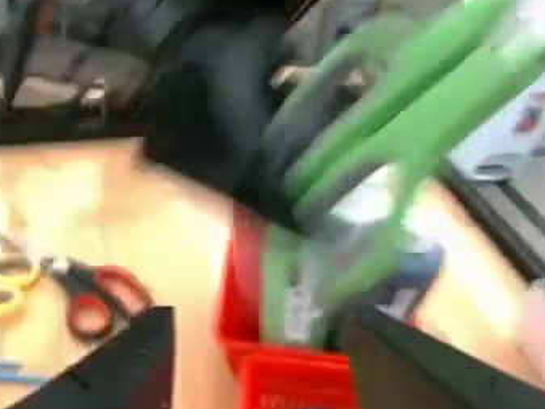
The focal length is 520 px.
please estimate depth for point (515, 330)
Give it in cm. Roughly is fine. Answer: 47 centimetres.
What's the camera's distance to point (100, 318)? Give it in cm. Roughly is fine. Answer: 43 centimetres.
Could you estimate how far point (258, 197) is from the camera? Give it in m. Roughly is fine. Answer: 0.18 metres.
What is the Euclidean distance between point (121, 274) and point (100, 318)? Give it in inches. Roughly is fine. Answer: 2 inches.
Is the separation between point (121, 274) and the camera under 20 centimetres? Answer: No.
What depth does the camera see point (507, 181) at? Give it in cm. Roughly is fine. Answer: 220 centimetres.
